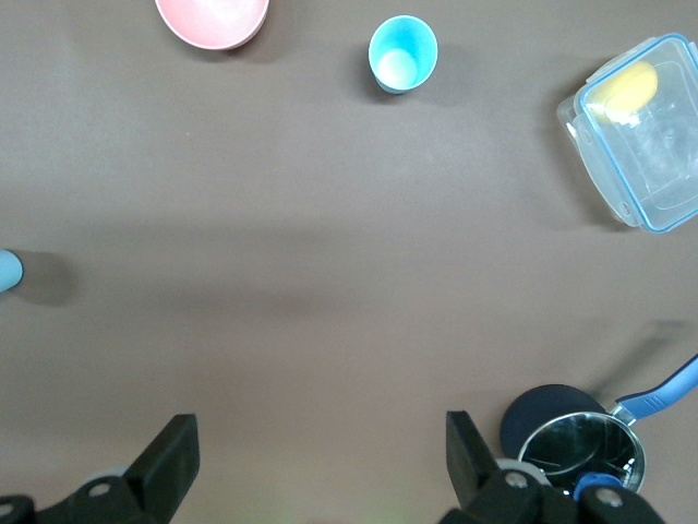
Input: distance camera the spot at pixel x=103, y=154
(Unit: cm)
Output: I'd say 57.4 cm.
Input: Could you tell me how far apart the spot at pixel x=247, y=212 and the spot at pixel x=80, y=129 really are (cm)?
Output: I'd say 25.0 cm.
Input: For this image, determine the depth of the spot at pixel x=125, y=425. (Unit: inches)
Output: It's roughly 25.8 in from the lens.
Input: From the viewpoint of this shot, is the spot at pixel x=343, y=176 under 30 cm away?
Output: No.
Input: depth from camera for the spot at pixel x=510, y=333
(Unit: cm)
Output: It's about 61.2 cm away.
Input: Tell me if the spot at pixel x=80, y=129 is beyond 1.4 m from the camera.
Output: No.
